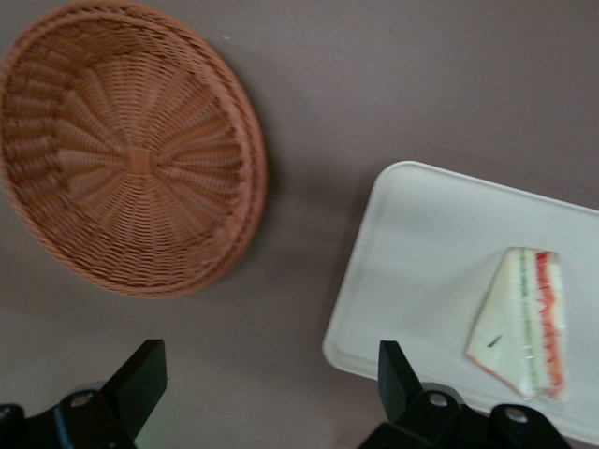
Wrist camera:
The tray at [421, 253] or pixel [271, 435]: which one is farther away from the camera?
Pixel [271, 435]
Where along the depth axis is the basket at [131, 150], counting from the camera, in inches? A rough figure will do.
16in
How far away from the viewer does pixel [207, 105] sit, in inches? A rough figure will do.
14in
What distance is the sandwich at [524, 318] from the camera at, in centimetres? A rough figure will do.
39cm
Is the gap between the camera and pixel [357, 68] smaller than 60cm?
Yes
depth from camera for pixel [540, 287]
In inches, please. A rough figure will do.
15in
